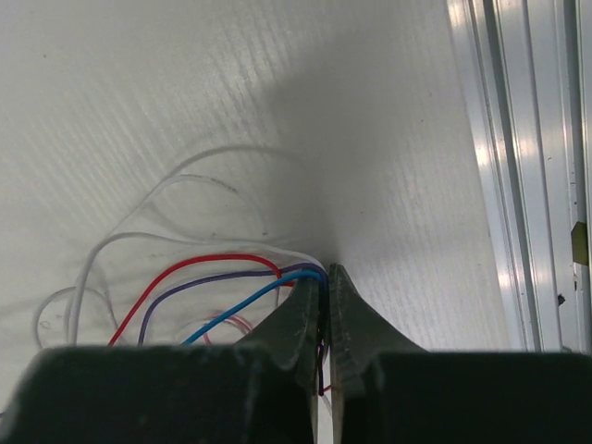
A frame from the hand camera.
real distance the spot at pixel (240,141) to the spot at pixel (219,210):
27 mm
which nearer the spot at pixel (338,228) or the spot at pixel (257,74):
The spot at pixel (257,74)
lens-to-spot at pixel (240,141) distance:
136 mm
